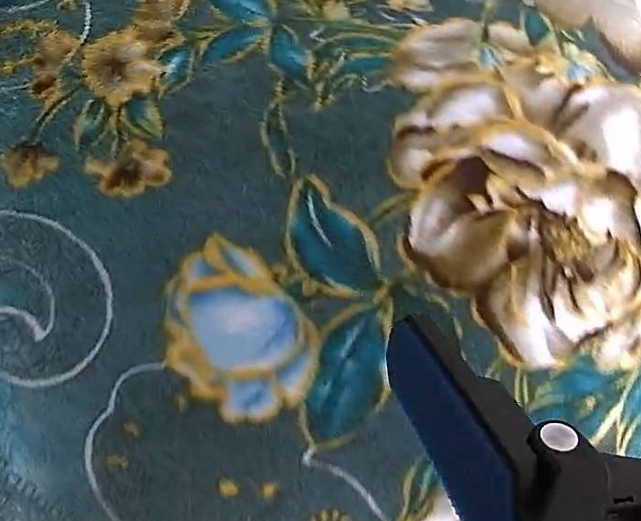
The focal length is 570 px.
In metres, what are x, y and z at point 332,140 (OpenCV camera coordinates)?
(0.007, -0.055, 0.265)

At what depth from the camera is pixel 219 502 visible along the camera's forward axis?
251 millimetres

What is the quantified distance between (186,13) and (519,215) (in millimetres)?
195

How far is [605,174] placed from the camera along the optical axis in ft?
0.920

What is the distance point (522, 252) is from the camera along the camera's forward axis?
0.272 m

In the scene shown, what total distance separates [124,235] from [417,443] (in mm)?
171

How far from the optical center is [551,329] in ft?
0.893

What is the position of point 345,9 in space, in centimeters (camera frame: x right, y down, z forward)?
(1.7, -12.4, 26.9)

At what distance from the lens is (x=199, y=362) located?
254 mm

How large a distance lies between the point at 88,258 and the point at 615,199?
0.273 m

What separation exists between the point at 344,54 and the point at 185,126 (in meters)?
0.086

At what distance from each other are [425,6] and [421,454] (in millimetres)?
220

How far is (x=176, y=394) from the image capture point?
252 millimetres

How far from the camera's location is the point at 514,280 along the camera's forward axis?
0.889 feet

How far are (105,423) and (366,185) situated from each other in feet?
0.539

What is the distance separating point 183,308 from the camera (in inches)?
10.01

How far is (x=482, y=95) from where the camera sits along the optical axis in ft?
0.901

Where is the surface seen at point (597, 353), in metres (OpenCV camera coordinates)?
(0.148, 0.053, 0.275)
